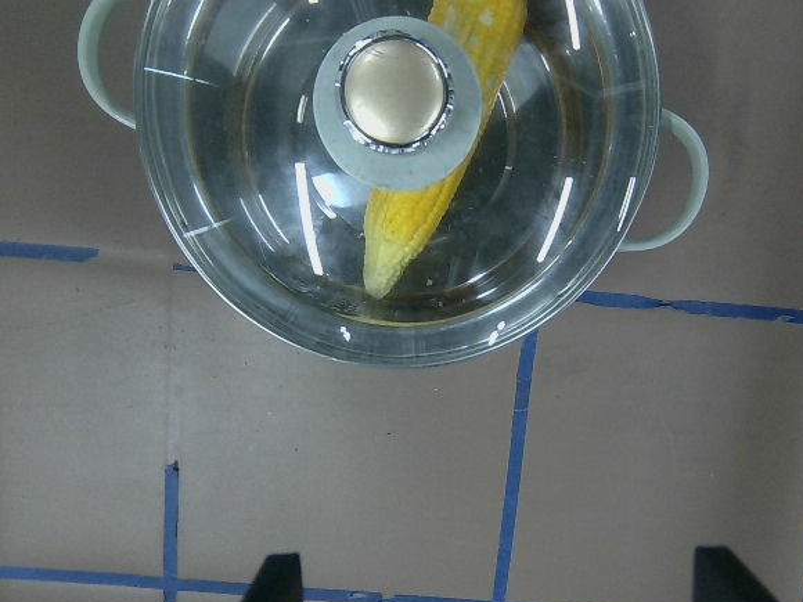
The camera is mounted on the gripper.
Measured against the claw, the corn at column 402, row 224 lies left.
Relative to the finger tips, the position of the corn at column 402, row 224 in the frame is higher.
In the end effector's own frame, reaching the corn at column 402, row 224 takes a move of 3.6 cm left, 9.4 cm up and 20.2 cm forward.
